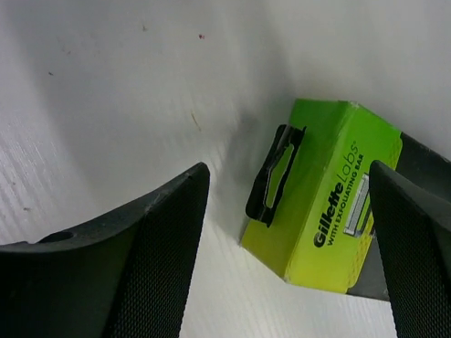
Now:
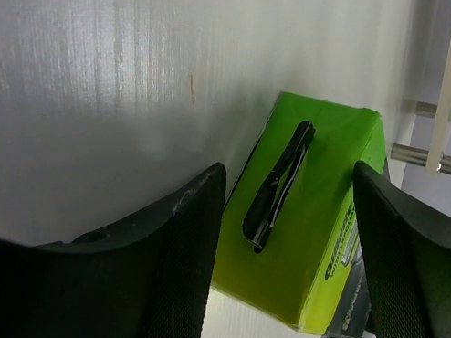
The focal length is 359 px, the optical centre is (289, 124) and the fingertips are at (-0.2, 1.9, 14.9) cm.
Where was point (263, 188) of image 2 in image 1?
[257, 180]
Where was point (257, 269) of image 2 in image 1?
[268, 239]
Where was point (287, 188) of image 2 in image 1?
[282, 177]
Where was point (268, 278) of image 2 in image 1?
[273, 245]
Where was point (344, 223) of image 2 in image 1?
[334, 200]
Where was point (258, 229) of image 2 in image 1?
[259, 210]
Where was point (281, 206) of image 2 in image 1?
[281, 192]
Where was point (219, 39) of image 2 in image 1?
[207, 83]
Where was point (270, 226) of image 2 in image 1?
[269, 207]
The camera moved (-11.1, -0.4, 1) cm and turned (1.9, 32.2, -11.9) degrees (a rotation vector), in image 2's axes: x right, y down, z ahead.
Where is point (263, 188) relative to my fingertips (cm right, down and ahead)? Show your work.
Same point in image 1: (257, 180)
Lens distortion: small
Corrected for the turn = (257, 180) rotated by (-1.9, -32.2, 11.9) degrees = (-1, 174)
Disparity in x = -1 - 263 = -264 px
Pixels from centre = -1 - 289 = -290 px
Depth = (focal length · move right - pixels from centre · move ahead) / disparity = (359 · (-11.1) - (-290) · 1) / (-264) = (-3984.9 - (-290)) / (-264) = -3694.9 / (-264) = 14.0 cm
Right of the camera = (x - centre x) · depth / focal length = (263 - 289) · 14.0 / 359 = -1.0 cm
Down from the camera = (y - centre y) · depth / focal length = (188 - 124) · 14.0 / 359 = 2.5 cm
From the fingertips = (right, down, depth) - fingertips = (-1.0, 2.5, 14.0) - (-0.2, 1.9, 14.9) = (-0.8, 0.6, -0.9) cm
Between the fingers? yes
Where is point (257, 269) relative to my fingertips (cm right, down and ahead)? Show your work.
Same point in image 1: (268, 239)
Lens distortion: small
Corrected for the turn = (268, 239) rotated by (-1.9, -32.2, 11.9) degrees = (-3, 250)
Disparity in x = -3 - 257 = -260 px
Pixels from centre = -3 - 289 = -292 px
Depth = (focal length · move right - pixels from centre · move ahead) / disparity = (359 · (-11.1) - (-292) · 1) / (-260) = (-3984.9 - (-292)) / (-260) = -3692.9 / (-260) = 14.2 cm
Right of the camera = (x - centre x) · depth / focal length = (257 - 289) · 14.2 / 359 = -1.3 cm
Down from the camera = (y - centre y) · depth / focal length = (269 - 124) · 14.2 / 359 = 5.7 cm
From the fingertips = (right, down, depth) - fingertips = (-1.3, 5.7, 14.2) - (-0.2, 1.9, 14.9) = (-1.1, 3.8, -0.7) cm
Between the fingers? no
